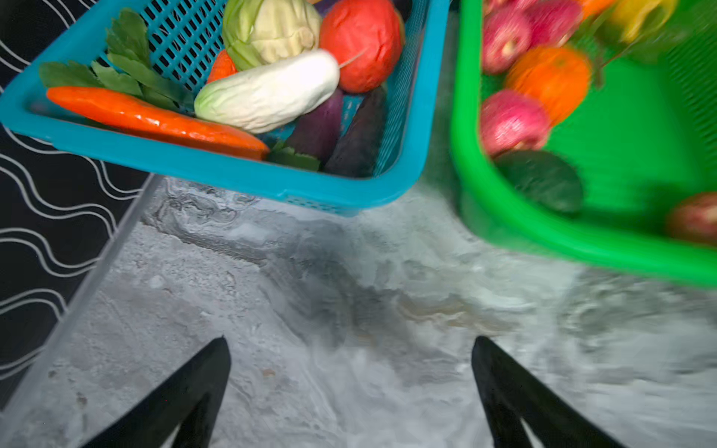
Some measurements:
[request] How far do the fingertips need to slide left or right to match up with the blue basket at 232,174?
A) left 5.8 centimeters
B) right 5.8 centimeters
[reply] A
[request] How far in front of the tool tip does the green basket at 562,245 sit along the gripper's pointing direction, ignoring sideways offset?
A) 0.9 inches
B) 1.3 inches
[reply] B
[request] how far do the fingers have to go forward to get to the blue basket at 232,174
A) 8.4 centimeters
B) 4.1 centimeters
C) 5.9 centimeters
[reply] C
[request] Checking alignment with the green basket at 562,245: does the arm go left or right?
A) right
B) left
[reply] A
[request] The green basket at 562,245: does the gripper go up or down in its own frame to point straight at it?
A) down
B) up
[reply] B
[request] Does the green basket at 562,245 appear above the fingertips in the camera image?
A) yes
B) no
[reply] A
